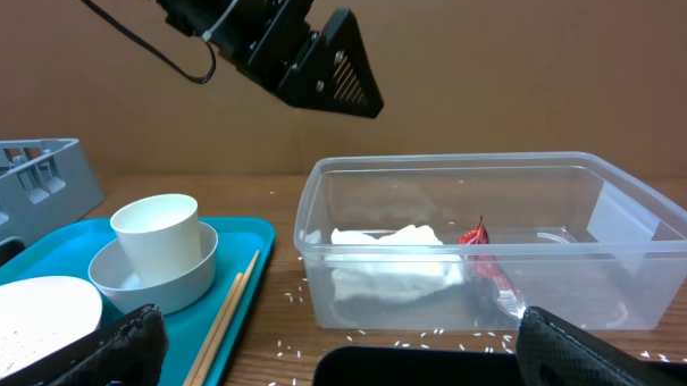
Question: Give the depth of the pale bowl at (167, 285) relative to the camera. Give it in centimeters. Leave out the unit.
Answer: 32.6

Question: How far away from the viewer does the point at (223, 290) sit (centimeters)? Leave out the unit.
Answer: 38.1

Question: Please report how much more distance separates the camera from the point at (391, 84) than from the point at (206, 246). Give it in centimeters. Leave out the unit.
Answer: 17.1

Question: Is the point at (325, 117) more in the foreground than the point at (453, 336)?
Answer: no

Question: Tell me the distance between the camera and the point at (152, 167). Give it in centimeters. Leave out the unit.
Answer: 68.4

